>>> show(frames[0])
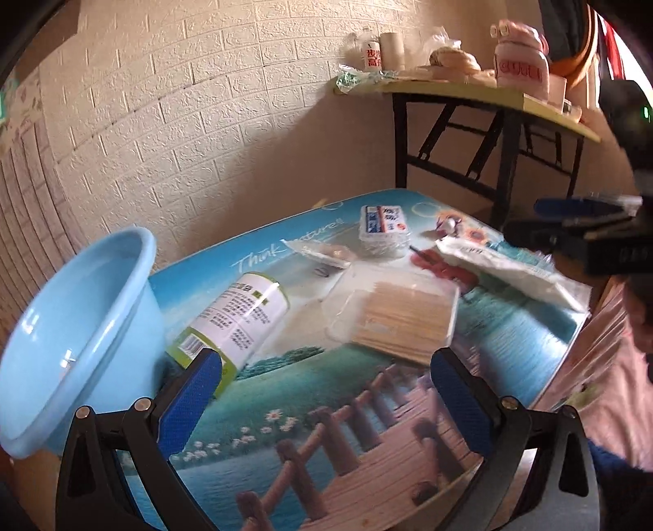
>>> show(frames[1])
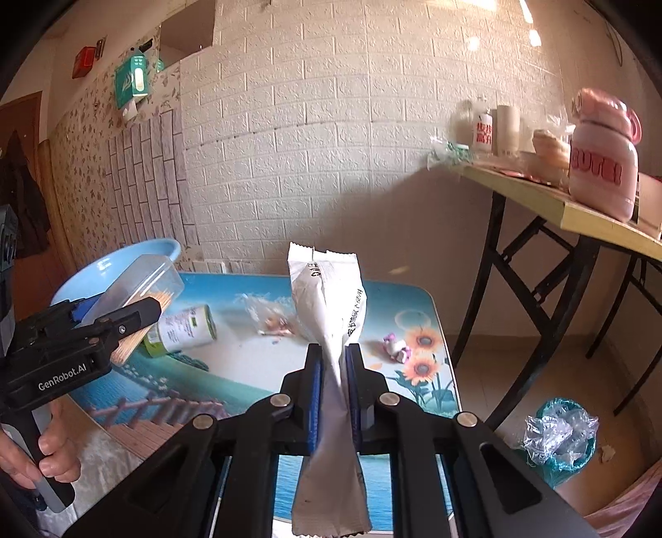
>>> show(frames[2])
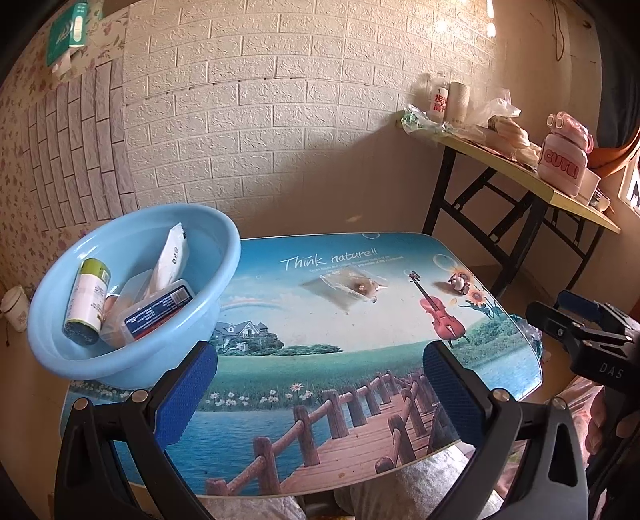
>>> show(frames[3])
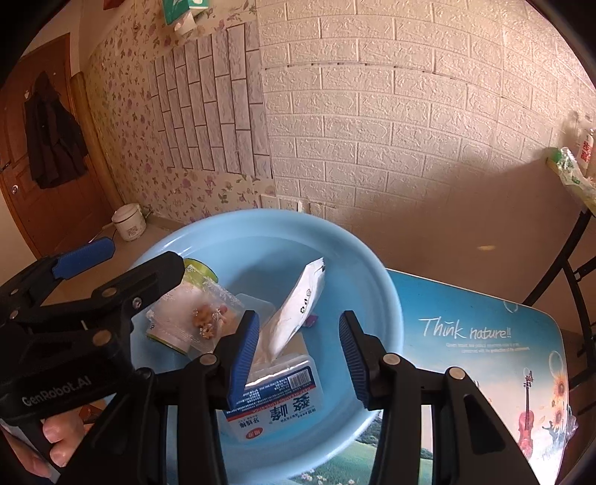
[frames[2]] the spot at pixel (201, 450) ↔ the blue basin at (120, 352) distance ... 10.4 centimetres
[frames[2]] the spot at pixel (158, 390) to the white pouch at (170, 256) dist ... 19.8 centimetres
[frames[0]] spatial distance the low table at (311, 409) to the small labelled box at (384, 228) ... 18.4 centimetres
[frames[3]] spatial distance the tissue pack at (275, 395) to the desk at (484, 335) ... 26.2 centimetres
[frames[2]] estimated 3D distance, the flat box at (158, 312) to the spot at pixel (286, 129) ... 65.6 centimetres
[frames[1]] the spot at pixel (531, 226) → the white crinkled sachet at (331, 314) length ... 63.3 centimetres
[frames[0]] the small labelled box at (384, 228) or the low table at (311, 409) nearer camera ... The low table
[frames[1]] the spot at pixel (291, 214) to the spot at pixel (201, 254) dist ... 45.4 centimetres
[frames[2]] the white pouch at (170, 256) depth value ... 22.6 centimetres
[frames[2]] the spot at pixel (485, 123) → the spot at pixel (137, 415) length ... 91.5 centimetres
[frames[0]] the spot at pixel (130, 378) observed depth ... 11.0 centimetres
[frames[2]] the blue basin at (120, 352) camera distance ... 10.4 centimetres
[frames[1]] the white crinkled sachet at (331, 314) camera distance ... 12.5 centimetres
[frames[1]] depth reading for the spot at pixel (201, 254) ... 96.6 centimetres
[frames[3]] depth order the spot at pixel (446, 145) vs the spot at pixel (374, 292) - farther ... The spot at pixel (446, 145)
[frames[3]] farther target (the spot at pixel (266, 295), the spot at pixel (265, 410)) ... The spot at pixel (266, 295)
